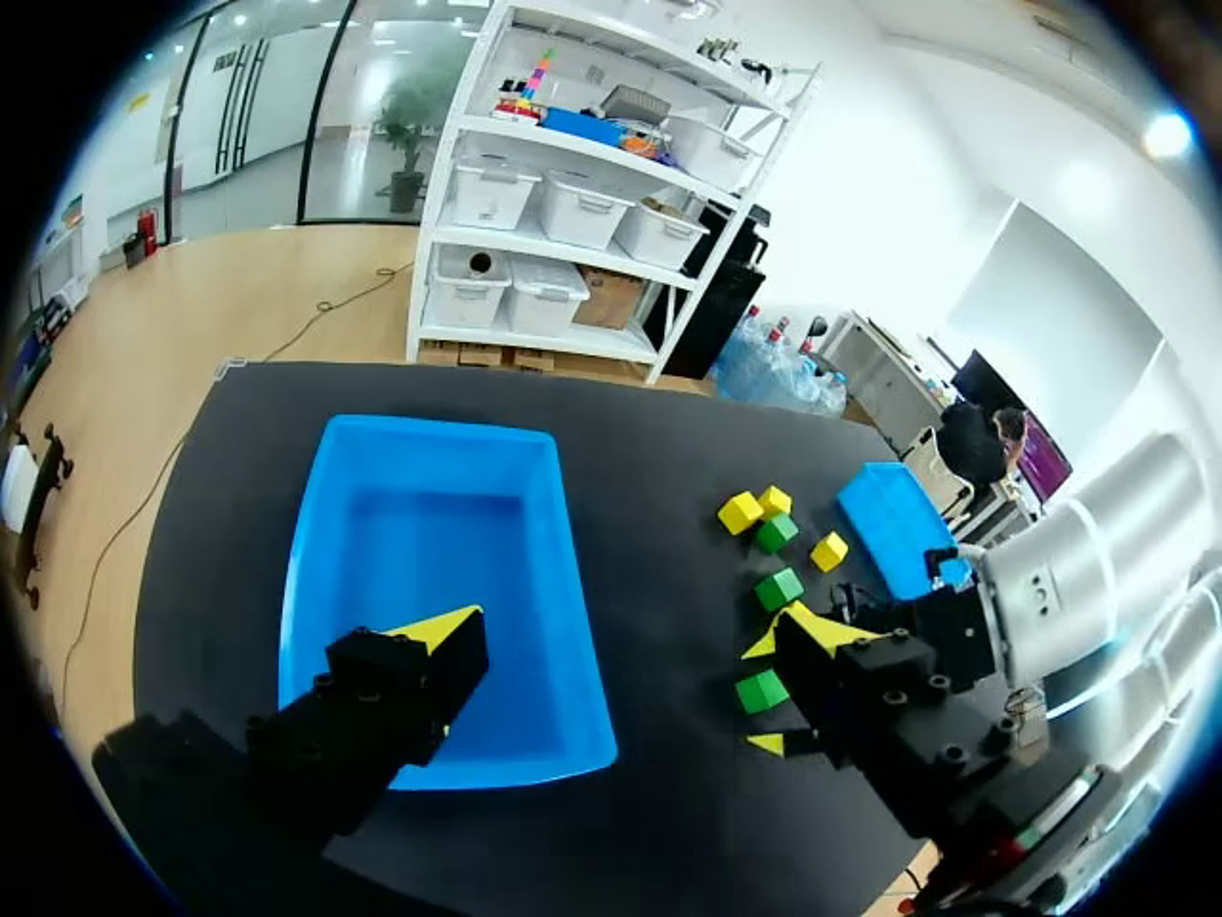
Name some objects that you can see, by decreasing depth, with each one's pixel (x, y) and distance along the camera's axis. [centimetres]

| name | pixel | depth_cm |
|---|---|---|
| white metal shelf | [631, 344] | 182.1 |
| cardboard box | [615, 297] | 169.7 |
| white storage bin | [545, 297] | 144.5 |
| white storage bin | [650, 235] | 136.7 |
| white storage bin | [461, 298] | 133.9 |
| white metal shelf | [527, 237] | 123.3 |
| white storage bin | [575, 209] | 120.4 |
| white storage bin | [709, 153] | 112.9 |
| white storage bin | [491, 191] | 107.2 |
| white metal shelf | [617, 155] | 106.1 |
| large blue plastic tray | [896, 520] | 44.7 |
| yellow cube | [774, 501] | 42.5 |
| yellow cube | [831, 549] | 41.3 |
| green cube | [772, 535] | 40.4 |
| yellow cube | [739, 512] | 40.0 |
| green cube | [776, 591] | 34.7 |
| large blue plastic tray | [401, 520] | 27.1 |
| green cube | [764, 690] | 26.5 |

